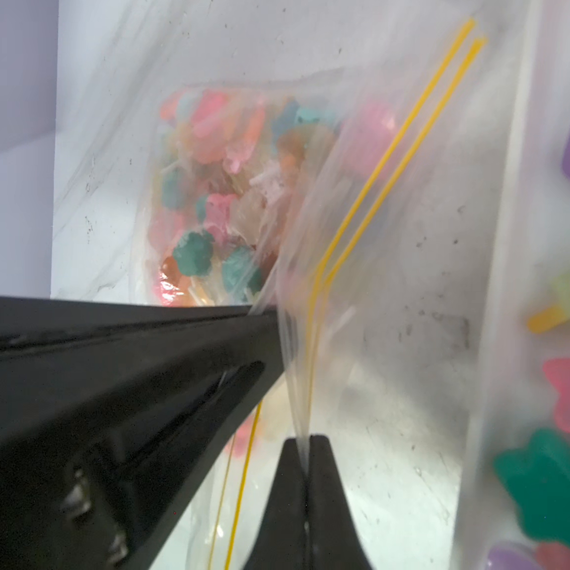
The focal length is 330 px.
> How far would the fingers have to move in a straight line to touch the white tray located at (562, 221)? Reply in plain English.
Around 9 cm to the white tray.
